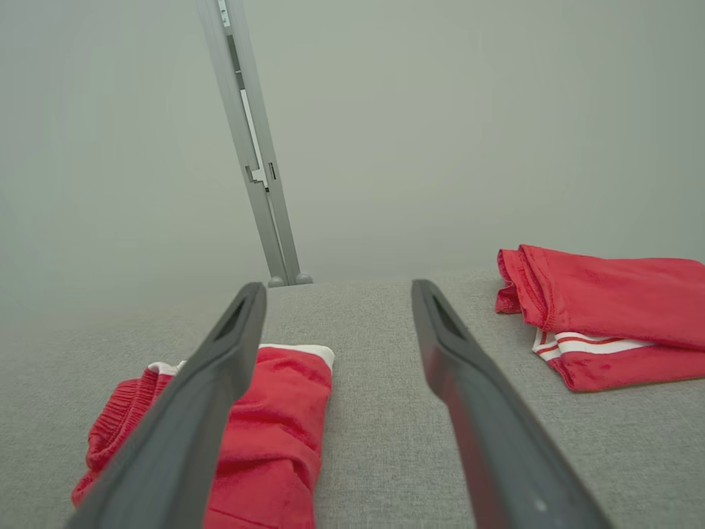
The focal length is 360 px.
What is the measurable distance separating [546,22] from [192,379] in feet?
2.618

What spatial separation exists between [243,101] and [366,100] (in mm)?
241

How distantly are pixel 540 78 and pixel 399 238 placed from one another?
38.8cm

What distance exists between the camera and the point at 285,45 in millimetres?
653

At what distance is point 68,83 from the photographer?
68.1 cm

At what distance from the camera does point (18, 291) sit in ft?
2.899

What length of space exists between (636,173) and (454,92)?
1.286 ft

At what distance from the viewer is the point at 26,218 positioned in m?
0.802

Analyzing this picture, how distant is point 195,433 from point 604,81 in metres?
0.850

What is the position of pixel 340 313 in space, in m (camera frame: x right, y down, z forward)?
(-0.014, 0.056, 0.418)

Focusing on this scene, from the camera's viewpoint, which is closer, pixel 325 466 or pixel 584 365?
pixel 325 466

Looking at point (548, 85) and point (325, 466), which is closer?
point (325, 466)

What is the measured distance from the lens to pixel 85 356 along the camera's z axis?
15.79 inches

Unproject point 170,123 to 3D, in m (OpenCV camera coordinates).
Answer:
(-0.374, -0.291, 0.715)

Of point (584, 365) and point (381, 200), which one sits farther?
point (381, 200)

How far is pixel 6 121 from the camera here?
2.333 ft

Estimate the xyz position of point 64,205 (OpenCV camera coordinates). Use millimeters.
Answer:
(-673, -138, 789)

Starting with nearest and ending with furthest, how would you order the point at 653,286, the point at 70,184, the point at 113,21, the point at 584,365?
the point at 584,365 → the point at 653,286 → the point at 113,21 → the point at 70,184

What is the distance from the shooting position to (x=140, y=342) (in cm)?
41.2

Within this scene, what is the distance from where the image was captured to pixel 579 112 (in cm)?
69.0

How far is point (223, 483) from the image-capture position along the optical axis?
0.679 ft

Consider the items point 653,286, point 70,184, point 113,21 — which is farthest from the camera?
point 70,184

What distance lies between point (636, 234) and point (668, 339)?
2.014 ft
